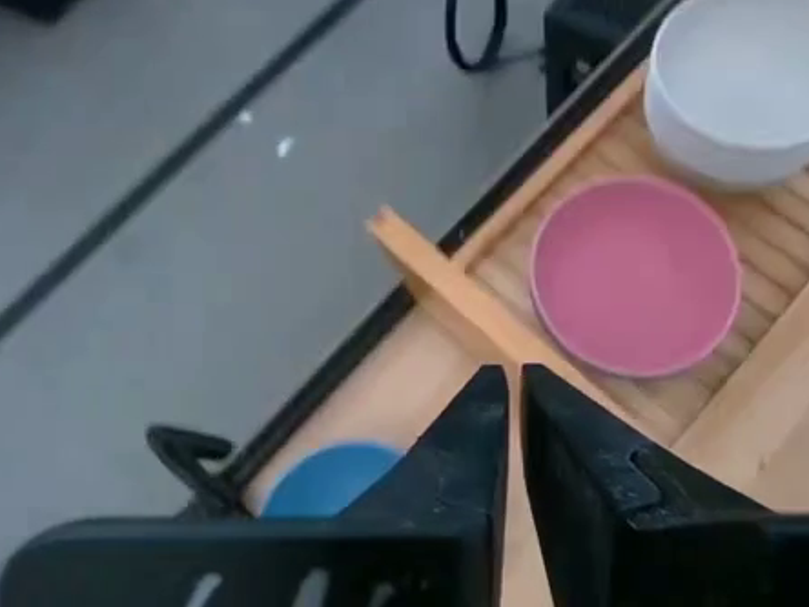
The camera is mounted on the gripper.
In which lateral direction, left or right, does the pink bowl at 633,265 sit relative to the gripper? right
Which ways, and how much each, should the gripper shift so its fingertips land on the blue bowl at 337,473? 110 mm to the left, 227 mm down and 271 mm forward
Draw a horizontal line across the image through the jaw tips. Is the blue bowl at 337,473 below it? yes
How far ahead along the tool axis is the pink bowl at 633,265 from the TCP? 346 mm
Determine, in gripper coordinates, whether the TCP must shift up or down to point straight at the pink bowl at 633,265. down
